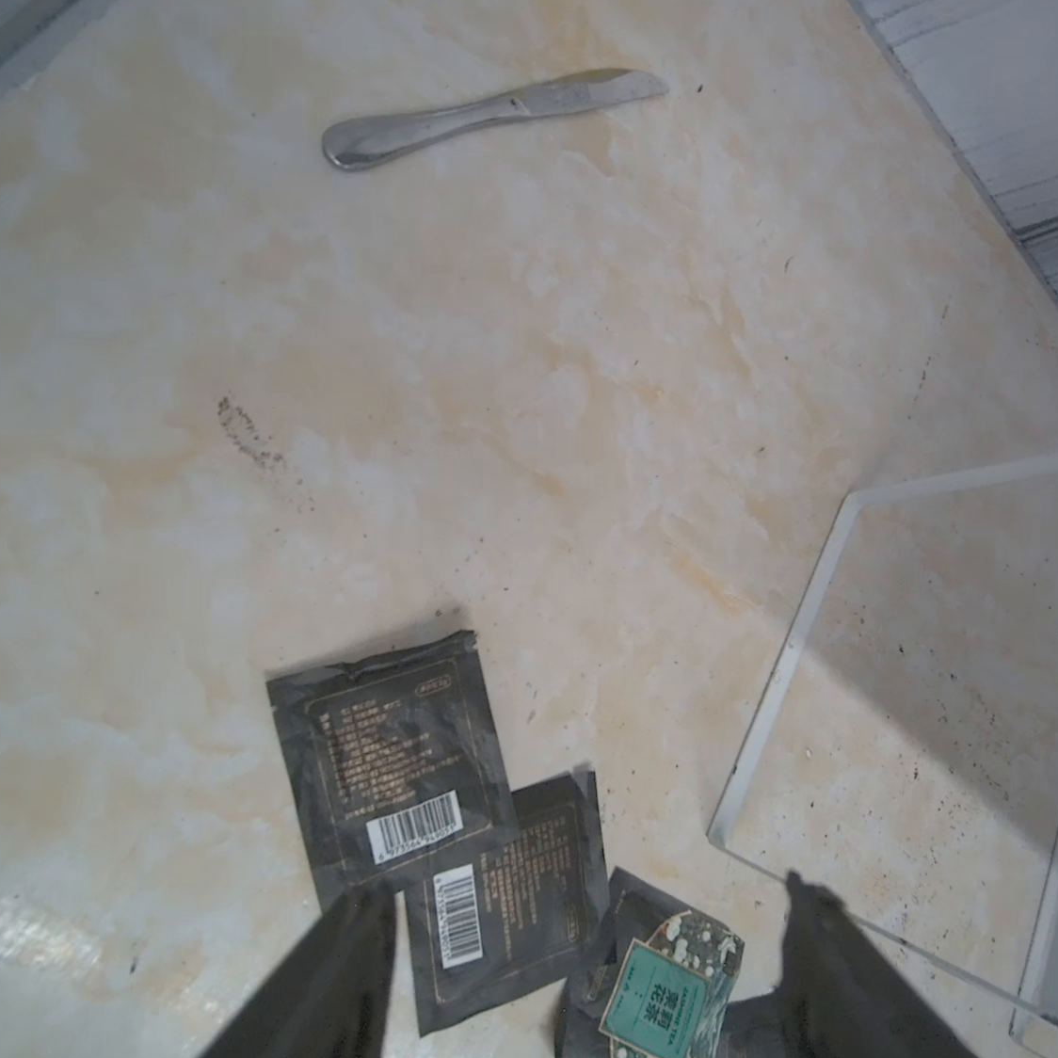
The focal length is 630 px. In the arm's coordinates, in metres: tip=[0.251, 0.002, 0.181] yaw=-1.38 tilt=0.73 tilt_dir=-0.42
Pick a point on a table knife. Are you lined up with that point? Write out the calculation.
Table knife: at (491, 117)
Going straight down, the gripper lands at: (366, 729)
Error right in the picture ≈ 0.046 m
Error up in the picture ≈ 0.254 m
Picture right, in the arm's axes = (cos(yaw), sin(yaw)) = (cos(-1.38), sin(-1.38)) = (0.190, -0.982)
Picture up, in the arm's axes = (-sin(yaw), cos(yaw)) = (0.982, 0.190)
Move = error right * picture right + error up * picture up = 0.046 * (0.190, -0.982) + 0.254 * (0.982, 0.190) = (0.258, 0.003) m
New position = tip + move = (0.251, 0.002) + (0.258, 0.003) = (0.509, 0.005) m
Length of the move = sqrt(0.258^2 + 0.003^2) = 0.258 m
Lined up (within 0.02 m)? 0.258 >= 0.02, so no
